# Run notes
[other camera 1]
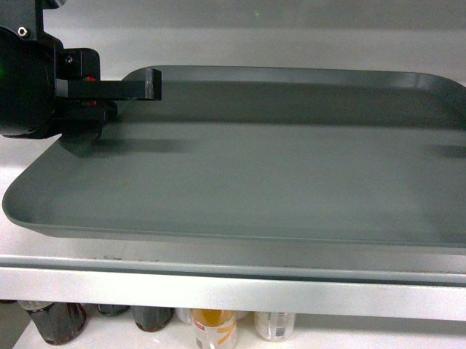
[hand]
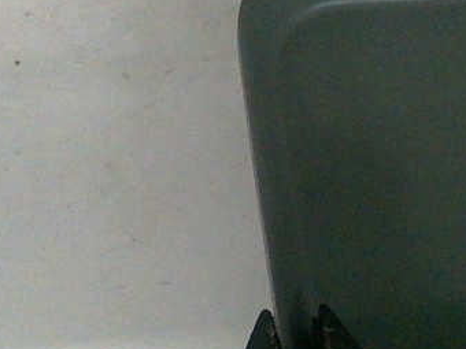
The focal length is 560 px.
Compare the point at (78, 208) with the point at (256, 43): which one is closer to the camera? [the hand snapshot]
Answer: The point at (256, 43).
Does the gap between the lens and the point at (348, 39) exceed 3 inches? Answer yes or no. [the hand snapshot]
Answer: Yes.
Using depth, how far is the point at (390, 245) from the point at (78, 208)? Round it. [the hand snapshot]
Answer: Around 5 inches.
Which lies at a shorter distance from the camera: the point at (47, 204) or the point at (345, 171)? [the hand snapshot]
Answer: The point at (345, 171).
